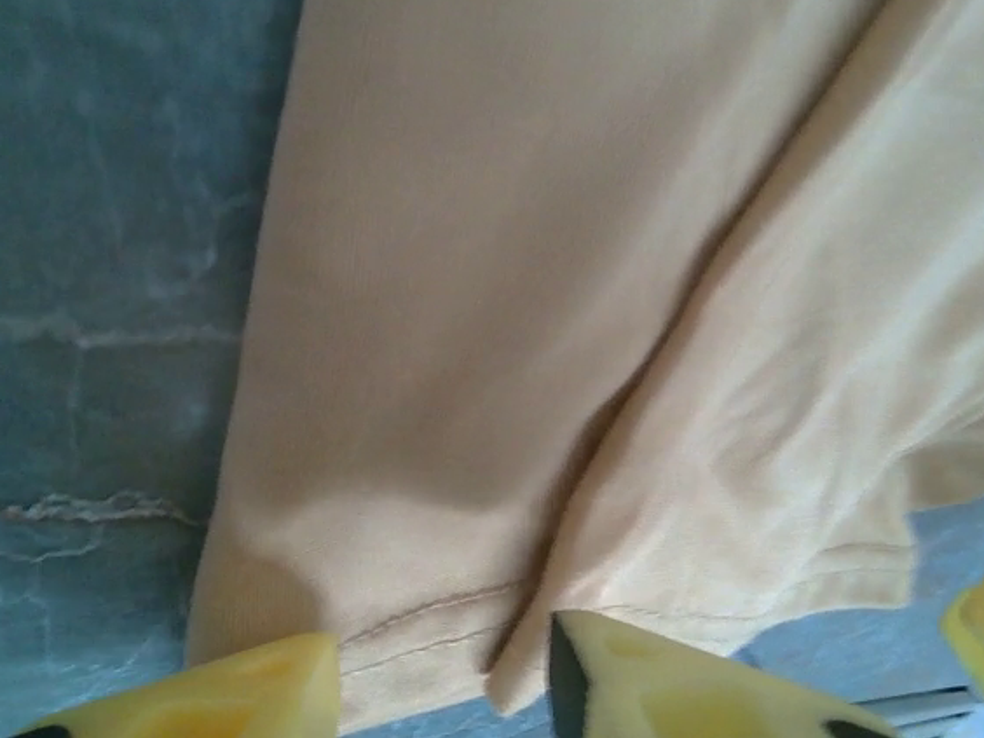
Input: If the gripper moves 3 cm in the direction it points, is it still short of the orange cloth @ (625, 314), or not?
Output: no
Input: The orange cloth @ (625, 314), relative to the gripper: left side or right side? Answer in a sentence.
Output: To grasp the orange cloth @ (625, 314), the jaws have to slide right.
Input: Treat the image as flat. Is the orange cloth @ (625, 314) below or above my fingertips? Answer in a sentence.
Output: In the image, the orange cloth @ (625, 314) is above the fingertips.
